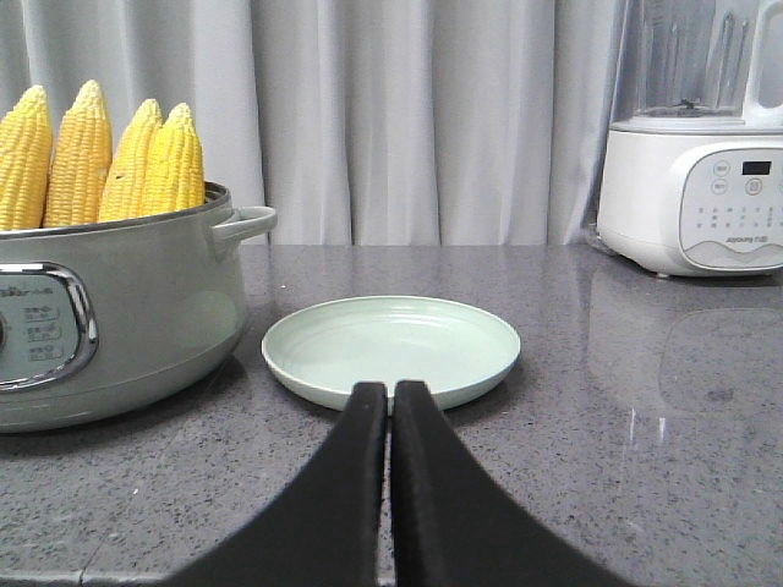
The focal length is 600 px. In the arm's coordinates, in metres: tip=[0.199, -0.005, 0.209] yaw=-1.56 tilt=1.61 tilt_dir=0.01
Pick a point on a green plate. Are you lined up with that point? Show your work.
Green plate: at (392, 347)
Where the gripper would land, going straight down: below the image
Offset right in the image: about 0.003 m
Offset up in the image: about 0.341 m
Image right, in the arm's axes = (cos(yaw), sin(yaw)) = (cos(-1.56), sin(-1.56)) = (0.011, -1.000)
Image up, in the arm's axes = (-sin(yaw), cos(yaw)) = (1.000, 0.011)
Move = offset right * image right + offset up * image up = 0.003 * (0.011, -1.000) + 0.341 * (1.000, 0.011) = (0.341, 0.001) m
Target = tip + move = (0.199, -0.005) + (0.341, 0.001) = (0.540, -0.004) m
Distance to move = sqrt(0.341^2 + 0.001^2) = 0.341 m
Lined up (within 0.02 m)? 0.341 >= 0.02, so no
